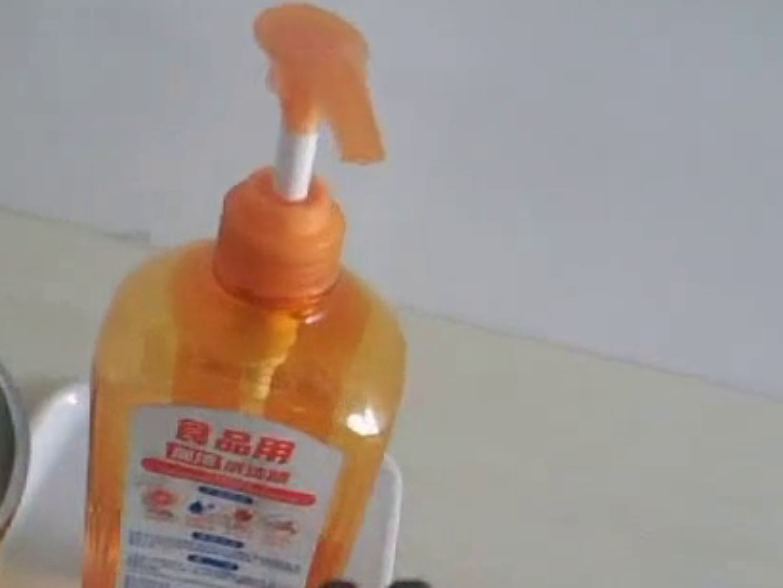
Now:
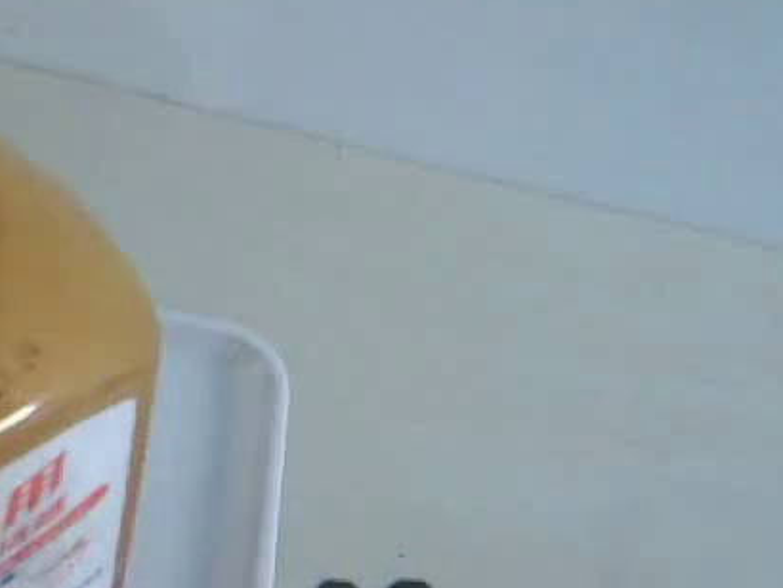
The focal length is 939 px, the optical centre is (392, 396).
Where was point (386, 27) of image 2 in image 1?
[487, 240]
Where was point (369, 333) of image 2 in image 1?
[467, 459]
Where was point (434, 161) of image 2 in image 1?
[524, 336]
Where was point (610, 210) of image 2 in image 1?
[667, 377]
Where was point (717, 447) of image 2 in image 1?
[748, 562]
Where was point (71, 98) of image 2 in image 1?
hidden
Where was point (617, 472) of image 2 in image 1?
[661, 574]
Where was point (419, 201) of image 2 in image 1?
[511, 365]
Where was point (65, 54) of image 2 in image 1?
hidden
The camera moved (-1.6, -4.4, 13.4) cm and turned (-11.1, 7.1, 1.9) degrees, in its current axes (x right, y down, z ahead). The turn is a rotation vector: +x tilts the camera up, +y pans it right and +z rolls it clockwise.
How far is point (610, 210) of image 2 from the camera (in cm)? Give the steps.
Match in image 1: (667, 377)
Lens distortion: small
Without the rotation = (667, 377) rotated by (11.1, -7.1, -1.9) degrees = (545, 188)
Parallax in x = 545 - 610 = -65 px
Pixels from centre = 545 - 392 = 153 px
Depth = (focal length * move right - pixels from centre * move ahead) / parallax = (939 * (-1.6) - 153 * 13.4) / (-65) = (-1502.4 - 2050.2) / (-65) = -3552.6 / (-65) = 54.7 cm
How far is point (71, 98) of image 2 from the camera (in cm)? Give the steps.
Match in image 1: hidden, so can't triangulate
Depth by eye: about 47.3 cm
